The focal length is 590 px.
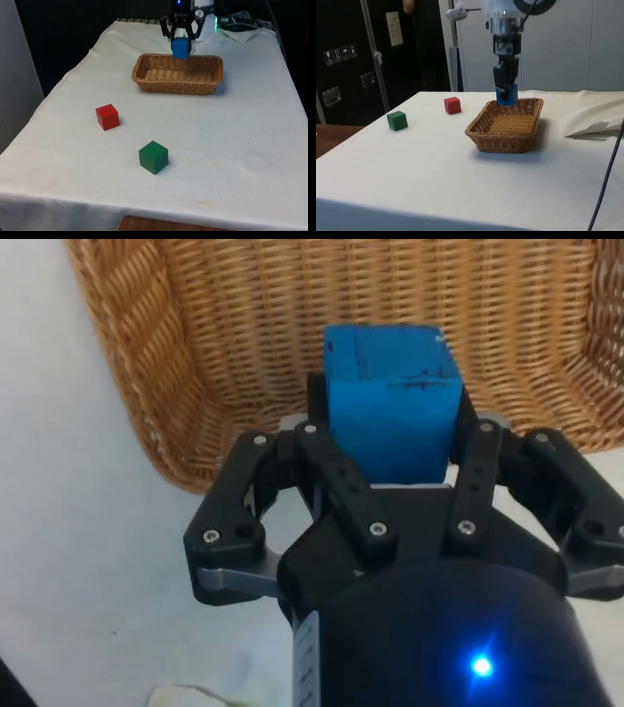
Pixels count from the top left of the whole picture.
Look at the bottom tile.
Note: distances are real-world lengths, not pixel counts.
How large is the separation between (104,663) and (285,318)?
40.1cm

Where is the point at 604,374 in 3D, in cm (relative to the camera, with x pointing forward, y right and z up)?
(36.0, 17.5, 6.6)

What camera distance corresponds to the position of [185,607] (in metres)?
0.529

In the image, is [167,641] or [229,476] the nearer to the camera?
[229,476]

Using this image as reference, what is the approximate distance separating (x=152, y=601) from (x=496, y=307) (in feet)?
1.207

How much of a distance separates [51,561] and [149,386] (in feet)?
0.783

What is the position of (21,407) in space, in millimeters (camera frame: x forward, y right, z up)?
(403, -197, 51)

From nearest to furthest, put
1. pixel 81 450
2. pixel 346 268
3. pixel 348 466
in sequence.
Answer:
pixel 348 466 < pixel 346 268 < pixel 81 450

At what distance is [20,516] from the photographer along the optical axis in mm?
464

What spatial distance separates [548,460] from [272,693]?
0.497 metres

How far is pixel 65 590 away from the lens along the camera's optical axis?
0.515 m

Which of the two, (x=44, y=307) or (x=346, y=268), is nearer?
(x=346, y=268)

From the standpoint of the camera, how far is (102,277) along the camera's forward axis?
0.948 feet

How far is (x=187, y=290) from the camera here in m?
0.341

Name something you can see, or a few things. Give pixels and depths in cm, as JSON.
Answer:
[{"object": "cube", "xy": [391, 398], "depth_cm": 19.4}]

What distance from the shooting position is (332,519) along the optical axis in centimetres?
15.0

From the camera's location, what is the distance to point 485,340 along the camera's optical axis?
0.363m

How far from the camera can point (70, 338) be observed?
1.223 ft
